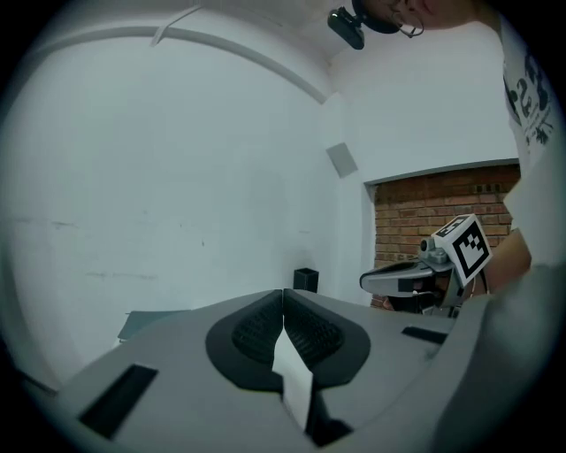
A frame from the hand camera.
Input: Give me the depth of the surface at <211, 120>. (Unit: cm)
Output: 43.2
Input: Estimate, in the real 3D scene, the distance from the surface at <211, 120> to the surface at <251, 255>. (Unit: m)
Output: 0.597
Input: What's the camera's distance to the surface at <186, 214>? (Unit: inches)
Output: 15.8
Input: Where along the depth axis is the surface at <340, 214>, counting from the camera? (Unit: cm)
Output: 93.3
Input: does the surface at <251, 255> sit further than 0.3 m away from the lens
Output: Yes
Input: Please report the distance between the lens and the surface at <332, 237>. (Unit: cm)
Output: 87.8
